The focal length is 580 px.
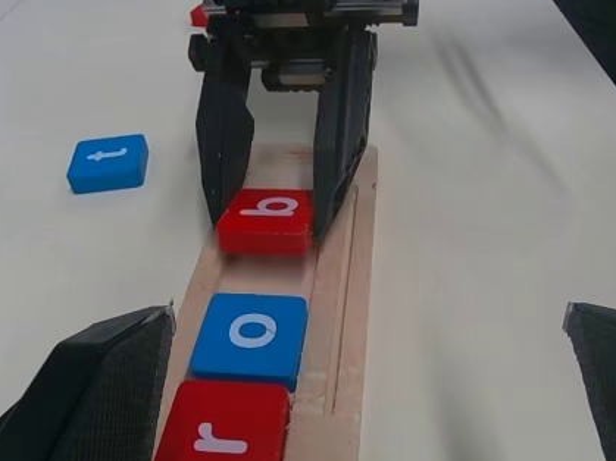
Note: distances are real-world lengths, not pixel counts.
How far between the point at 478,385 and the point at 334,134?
9.8cm

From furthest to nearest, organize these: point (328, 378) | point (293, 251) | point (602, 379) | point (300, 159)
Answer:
point (300, 159)
point (293, 251)
point (328, 378)
point (602, 379)

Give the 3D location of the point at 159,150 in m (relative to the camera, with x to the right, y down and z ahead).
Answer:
(-0.068, -0.037, 0.274)

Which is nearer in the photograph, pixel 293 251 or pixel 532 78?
pixel 293 251

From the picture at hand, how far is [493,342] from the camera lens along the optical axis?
0.177 m

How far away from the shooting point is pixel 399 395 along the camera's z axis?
165 mm

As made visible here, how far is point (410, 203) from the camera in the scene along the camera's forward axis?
230mm

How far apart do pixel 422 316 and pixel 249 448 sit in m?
0.073

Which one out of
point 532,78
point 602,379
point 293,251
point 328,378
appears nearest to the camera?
point 602,379

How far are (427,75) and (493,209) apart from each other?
4.73 inches

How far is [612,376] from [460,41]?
301mm

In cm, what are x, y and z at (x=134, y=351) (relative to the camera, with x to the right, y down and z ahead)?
(-2.6, 1.8, 8.7)

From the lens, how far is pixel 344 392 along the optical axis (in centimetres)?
16.0

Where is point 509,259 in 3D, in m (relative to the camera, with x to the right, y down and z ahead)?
(0.072, 0.010, 0.205)

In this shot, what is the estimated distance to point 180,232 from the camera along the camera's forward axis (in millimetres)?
225

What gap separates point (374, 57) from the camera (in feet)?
0.736

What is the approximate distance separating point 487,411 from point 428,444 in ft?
0.066

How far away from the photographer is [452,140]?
0.266 metres

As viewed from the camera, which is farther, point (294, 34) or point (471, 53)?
point (471, 53)

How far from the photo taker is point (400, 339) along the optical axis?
0.180 m

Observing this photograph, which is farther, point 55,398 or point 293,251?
point 293,251

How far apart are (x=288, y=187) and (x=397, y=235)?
48 mm

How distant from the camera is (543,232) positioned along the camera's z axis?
0.707 feet
